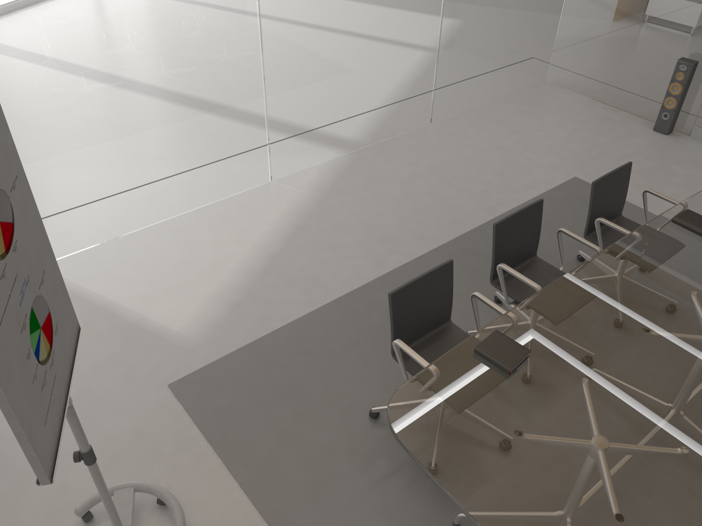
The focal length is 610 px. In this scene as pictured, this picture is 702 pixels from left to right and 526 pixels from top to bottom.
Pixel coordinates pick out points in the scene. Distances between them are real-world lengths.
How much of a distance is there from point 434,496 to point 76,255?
2.96m

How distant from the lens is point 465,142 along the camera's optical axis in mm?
5757

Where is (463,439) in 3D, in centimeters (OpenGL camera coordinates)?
(42, -66, -227)

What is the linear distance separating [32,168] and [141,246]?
2.89 feet

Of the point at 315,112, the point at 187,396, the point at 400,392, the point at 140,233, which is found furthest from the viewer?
the point at 315,112

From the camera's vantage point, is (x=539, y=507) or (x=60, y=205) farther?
(x=60, y=205)

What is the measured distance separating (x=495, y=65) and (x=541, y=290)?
157 inches

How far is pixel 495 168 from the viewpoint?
5363 mm

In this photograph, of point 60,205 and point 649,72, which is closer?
point 60,205

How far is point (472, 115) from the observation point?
20.4 ft

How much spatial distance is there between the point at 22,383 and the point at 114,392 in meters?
1.78

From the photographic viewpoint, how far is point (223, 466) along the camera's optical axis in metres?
2.98

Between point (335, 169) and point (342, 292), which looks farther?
point (335, 169)

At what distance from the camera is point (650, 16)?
5810 millimetres

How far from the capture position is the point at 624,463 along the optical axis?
2205 millimetres

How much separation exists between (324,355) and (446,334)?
0.80 meters

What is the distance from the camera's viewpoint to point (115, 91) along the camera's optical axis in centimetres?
391

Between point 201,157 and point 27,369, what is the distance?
10.1 ft

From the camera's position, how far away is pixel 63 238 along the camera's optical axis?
4189mm

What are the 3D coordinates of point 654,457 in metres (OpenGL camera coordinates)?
(1.11, -0.71, -2.23)

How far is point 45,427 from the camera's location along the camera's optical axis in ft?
5.83

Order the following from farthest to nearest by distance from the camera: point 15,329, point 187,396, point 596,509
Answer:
1. point 187,396
2. point 596,509
3. point 15,329

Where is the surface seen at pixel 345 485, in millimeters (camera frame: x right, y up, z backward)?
(-25, -1065, -2911)
